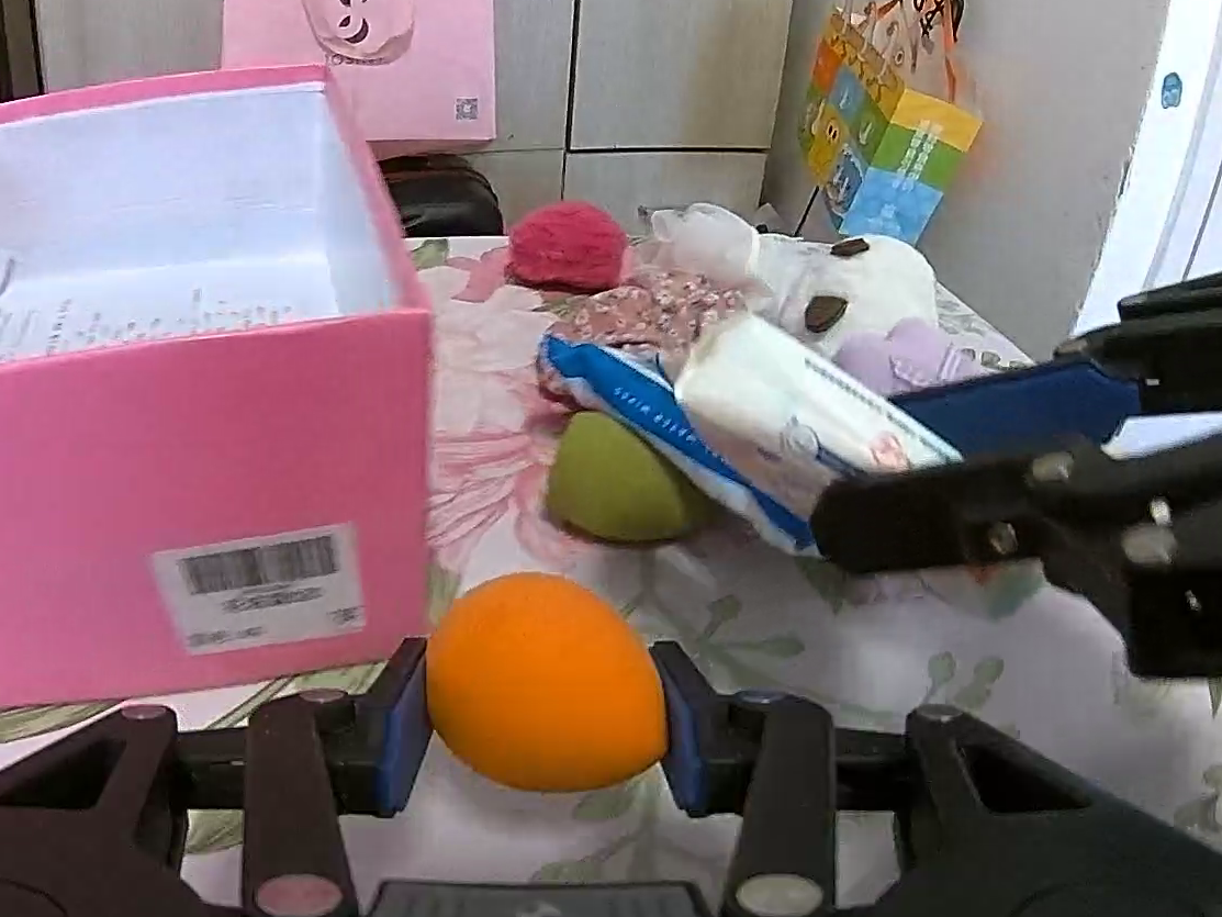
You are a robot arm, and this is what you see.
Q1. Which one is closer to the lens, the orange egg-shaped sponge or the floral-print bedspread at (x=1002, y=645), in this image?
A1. the orange egg-shaped sponge

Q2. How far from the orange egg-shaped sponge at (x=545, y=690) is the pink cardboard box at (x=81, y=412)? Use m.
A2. 0.108 meters

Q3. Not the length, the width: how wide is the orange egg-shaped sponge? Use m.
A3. 0.038 meters

